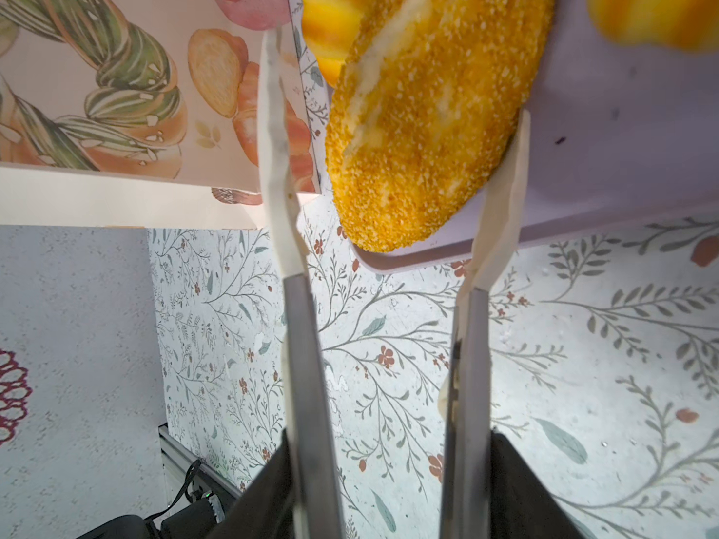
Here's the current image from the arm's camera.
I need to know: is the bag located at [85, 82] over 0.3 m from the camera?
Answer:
no
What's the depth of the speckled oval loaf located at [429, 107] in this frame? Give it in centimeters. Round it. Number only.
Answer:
12
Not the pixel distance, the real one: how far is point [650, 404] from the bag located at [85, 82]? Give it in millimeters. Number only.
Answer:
297
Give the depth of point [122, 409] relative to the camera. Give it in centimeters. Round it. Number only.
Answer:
69
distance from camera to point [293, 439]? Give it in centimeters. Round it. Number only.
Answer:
9
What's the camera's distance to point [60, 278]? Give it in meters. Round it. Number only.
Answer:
0.65
